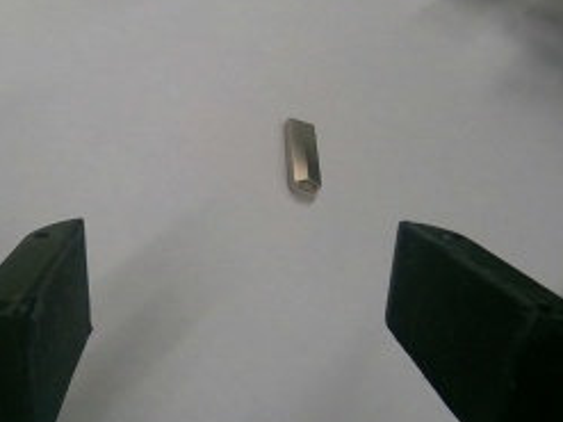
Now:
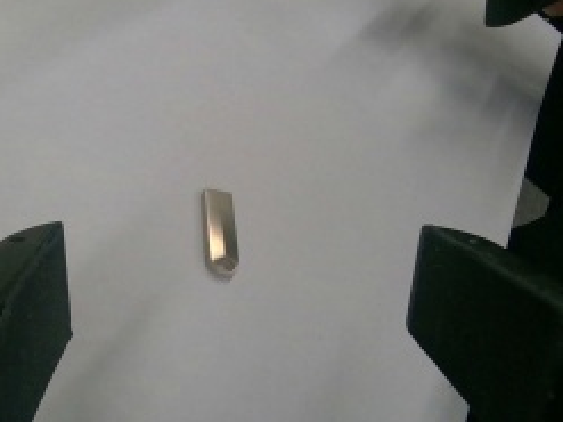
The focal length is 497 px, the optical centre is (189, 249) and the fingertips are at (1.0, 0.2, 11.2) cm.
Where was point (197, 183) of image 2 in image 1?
[280, 113]
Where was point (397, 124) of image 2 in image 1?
[478, 79]
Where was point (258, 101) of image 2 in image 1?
[340, 46]
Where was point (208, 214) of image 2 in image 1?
[291, 141]
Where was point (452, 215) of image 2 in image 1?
[528, 174]
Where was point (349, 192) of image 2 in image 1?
[428, 138]
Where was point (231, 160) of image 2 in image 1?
[313, 96]
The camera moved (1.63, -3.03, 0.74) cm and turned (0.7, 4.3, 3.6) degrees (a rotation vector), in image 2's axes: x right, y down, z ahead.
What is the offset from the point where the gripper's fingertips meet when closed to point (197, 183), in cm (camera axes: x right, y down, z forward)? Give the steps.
Match in image 1: (280, 113)
Lens distortion: small
Without the rotation = (280, 113) rotated by (-0.7, -4.3, -3.6) degrees = (233, 117)
Disparity in y = 117 − 183 = -66 px
Pixels from centre = 117 − 249 = -132 px
Depth = (focal length × move down − pixels from centre × move ahead) ÷ disparity = (497 × (-3.03) − (-132) × 0.74) ÷ (-66) = (-1505.91 − (-97.68)) ÷ (-66) = -1408.23 ÷ (-66) = 21.3 cm
Right of the camera = (x − centre x) × depth ÷ focal length = (197 − 189) × 21.3 ÷ 497 = 0.3 cm
Down from the camera = (y − centre y) × depth ÷ focal length = (183 − 249) × 21.3 ÷ 497 = -2.8 cm
Offset = (right, down, depth) − fingertips = (0.3, -2.8, 21.3) − (1.0, 0.2, 11.2) = (-0.7, -3.0, 10.1) cm
If I closed now, would that point be between the fingertips? no
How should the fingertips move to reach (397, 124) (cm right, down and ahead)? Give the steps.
Match in image 1: (478, 79)
Lens distortion: small
Without the rotation = (478, 79) rotated by (-0.7, -4.3, -3.6) degrees = (419, 76)
Disparity in y = 76 − 124 = -48 px
Pixels from centre = 76 − 249 = -173 px
Depth = (focal length × move down − pixels from centre × move ahead) ÷ disparity = (497 × (-3.03) − (-173) × 0.74) ÷ (-48) = (-1505.91 − (-128.02)) ÷ (-48) = -1377.89 ÷ (-48) = 28.7 cm
Right of the camera ≈ 12.2 cm
Down from the camera ≈ -7.3 cm
Offset = (right, down, depth) − fingertips = (12.2, -7.3, 28.7) − (1.0, 0.2, 11.2) = (11.2, -7.5, 17.5) cm
If I closed now, would that point be between the fingertips? no
